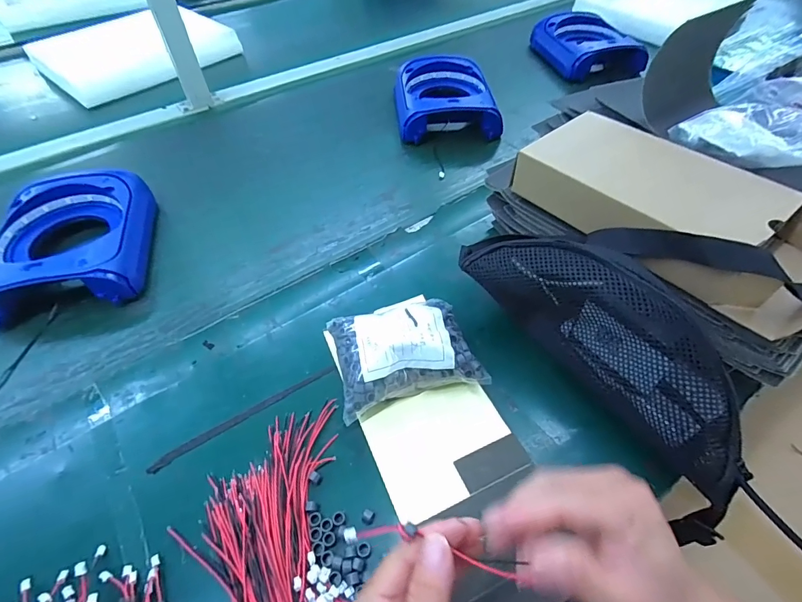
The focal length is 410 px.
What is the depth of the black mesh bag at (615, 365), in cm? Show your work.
Edges: (484, 239), (721, 537)
Actual size ≈ 33.3 cm
Size in pixels = √((721 − 484)² + (537 − 239)²) = 381 px
Distance = focal length × actual size ÷ size in pixels = 410 × 33.3 ÷ 381 = 35.8 cm
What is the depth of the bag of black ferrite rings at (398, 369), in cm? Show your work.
Edges: (342, 420), (490, 376)
Actual size ≈ 15.3 cm
Size in pixels = √((490 − 342)² + (420 − 376)²) = 154 px
Distance = focal length × actual size ÷ size in pixels = 410 × 15.3 ÷ 154 = 40.7 cm
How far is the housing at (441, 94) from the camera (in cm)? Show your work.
Edges: (396, 112), (500, 112)
Actual size ≈ 18.7 cm
Size in pixels = 500 − 396 = 104 px
Distance = focal length × actual size ÷ size in pixels = 410 × 18.7 ÷ 104 = 73.7 cm
